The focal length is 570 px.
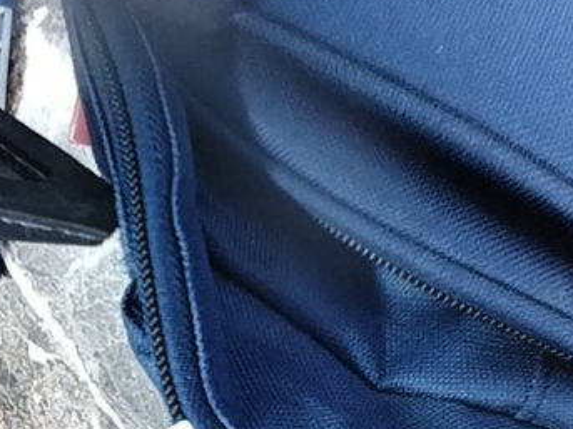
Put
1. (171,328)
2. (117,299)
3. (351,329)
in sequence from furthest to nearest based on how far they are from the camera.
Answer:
(117,299)
(351,329)
(171,328)

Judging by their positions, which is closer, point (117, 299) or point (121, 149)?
point (121, 149)

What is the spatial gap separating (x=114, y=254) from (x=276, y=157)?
92mm

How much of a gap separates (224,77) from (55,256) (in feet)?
0.357

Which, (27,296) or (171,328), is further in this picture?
(27,296)

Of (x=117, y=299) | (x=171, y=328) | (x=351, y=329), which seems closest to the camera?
(x=171, y=328)

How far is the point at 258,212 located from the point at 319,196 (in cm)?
1.3

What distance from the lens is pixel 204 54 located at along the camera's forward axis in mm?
111

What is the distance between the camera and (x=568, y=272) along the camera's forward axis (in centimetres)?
9.6

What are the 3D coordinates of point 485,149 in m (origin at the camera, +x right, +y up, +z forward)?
(0.036, 0.012, 0.100)

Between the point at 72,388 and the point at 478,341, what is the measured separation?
14.7 centimetres

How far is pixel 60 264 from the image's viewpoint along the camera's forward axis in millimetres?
185

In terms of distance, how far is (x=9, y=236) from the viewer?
9.2 centimetres

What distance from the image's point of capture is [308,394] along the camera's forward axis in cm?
9.3

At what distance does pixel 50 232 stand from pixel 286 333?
0.046 metres

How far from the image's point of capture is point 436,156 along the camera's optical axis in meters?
0.103

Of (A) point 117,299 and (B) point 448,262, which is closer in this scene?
(B) point 448,262

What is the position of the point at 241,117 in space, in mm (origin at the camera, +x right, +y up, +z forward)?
(-8, 19, 110)

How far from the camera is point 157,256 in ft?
0.292

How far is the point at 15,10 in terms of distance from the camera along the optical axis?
0.590ft

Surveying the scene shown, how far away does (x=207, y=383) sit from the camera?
0.085 meters

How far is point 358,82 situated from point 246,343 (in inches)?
2.01

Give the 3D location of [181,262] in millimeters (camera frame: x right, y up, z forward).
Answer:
(-17, -8, 89)
